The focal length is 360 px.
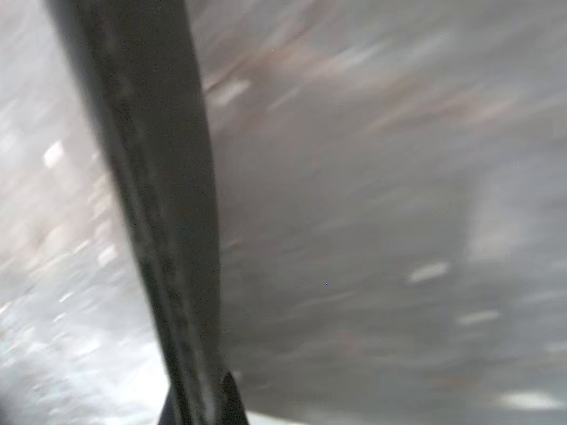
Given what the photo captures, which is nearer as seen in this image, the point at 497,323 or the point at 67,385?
the point at 497,323

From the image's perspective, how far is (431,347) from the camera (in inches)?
3.24

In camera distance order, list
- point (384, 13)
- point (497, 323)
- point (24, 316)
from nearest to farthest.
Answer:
1. point (384, 13)
2. point (497, 323)
3. point (24, 316)

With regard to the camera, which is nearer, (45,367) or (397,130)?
(397,130)

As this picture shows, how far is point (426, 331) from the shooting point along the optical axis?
81mm

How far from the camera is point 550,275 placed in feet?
0.236

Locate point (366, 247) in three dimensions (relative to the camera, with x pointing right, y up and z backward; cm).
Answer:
(1.5, -0.6, -7.5)

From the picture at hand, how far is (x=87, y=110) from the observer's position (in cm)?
7.0

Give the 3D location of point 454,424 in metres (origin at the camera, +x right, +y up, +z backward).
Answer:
(0.035, -0.041, -0.090)

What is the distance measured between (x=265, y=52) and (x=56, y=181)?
0.059 meters

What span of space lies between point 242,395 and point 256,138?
0.066 metres

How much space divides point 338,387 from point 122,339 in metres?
0.059

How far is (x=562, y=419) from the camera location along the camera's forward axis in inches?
3.31

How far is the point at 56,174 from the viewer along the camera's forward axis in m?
0.080

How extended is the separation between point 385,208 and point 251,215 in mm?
25

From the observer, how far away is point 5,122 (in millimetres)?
76

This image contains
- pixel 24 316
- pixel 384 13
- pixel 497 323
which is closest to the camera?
pixel 384 13

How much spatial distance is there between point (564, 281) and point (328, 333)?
0.136 ft

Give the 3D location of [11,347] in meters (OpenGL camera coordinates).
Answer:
(-0.094, -0.044, -0.113)

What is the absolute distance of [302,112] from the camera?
66 millimetres

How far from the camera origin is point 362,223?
0.240 feet

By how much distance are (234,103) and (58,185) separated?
0.050 meters

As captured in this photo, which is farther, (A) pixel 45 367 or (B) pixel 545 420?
(A) pixel 45 367
